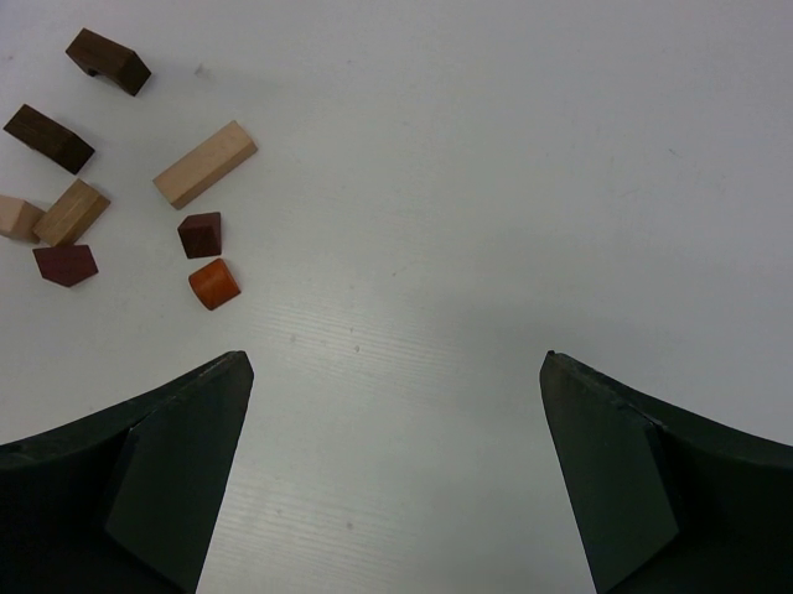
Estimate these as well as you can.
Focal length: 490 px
(1) To bring the dark brown block near (29, 126) to the dark brown cube near (200, 229), should the robot move it toward the left or the right side of the image?
Solution: Right.
(2) For moving the dark brown cube near (200, 229) to the dark brown block near (29, 126), state the direction in the image: up or down.
Solution: Up.
(3) Would moving the gripper ahead by 33 centimetres leave its fingertips short of the dark brown cube near (200, 229)?
Solution: No.
